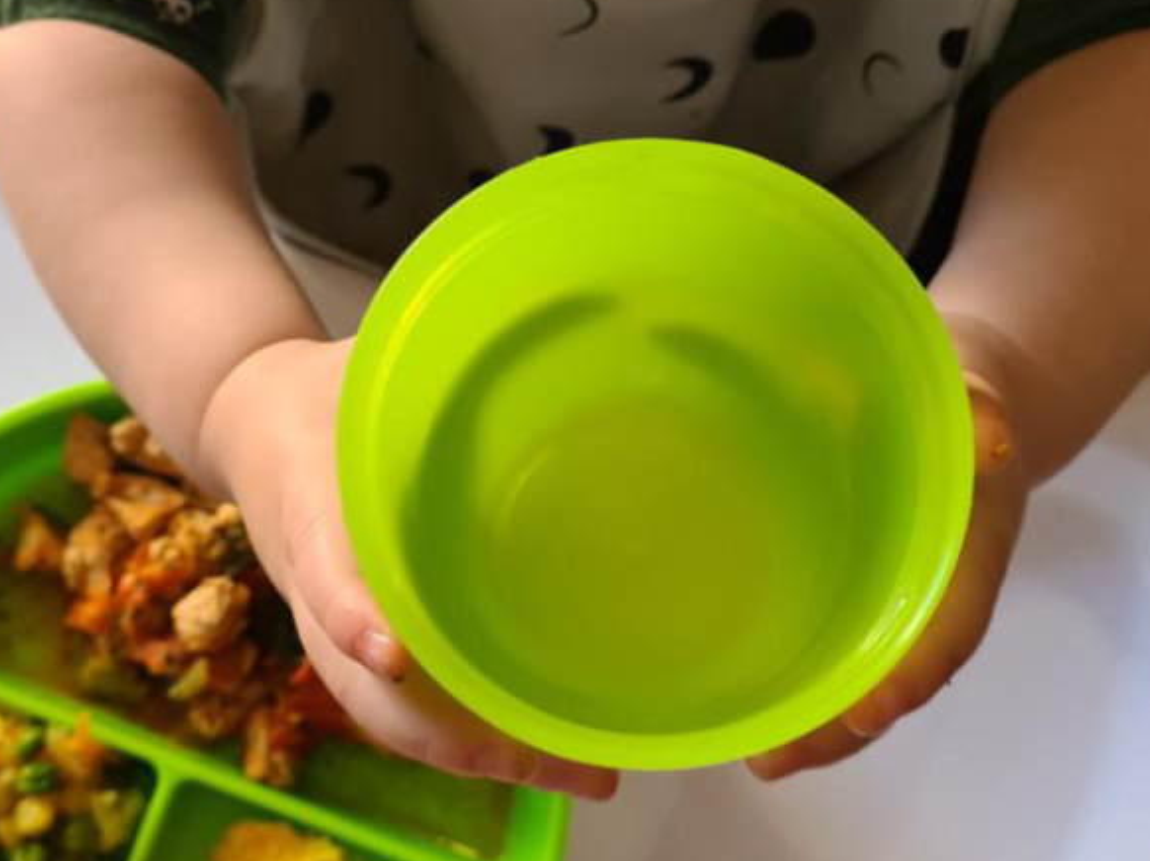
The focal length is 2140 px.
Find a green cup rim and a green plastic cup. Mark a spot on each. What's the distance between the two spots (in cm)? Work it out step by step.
Green cup rim: at (540, 204), depth ≈ 28.6 cm
Green plastic cup: at (653, 453), depth ≈ 30.2 cm
Difference across the image ≈ 3.8 cm
Depth difference = 30.2 - 28.6 = 1.6 cm
Distance = sqrt(difference across the image^2 + depth difference^2) = sqrt(3.8^2 + 1.6^2) = 4.1 cm
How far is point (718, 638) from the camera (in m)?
0.29
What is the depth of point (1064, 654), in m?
0.43
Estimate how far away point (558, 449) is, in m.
0.30
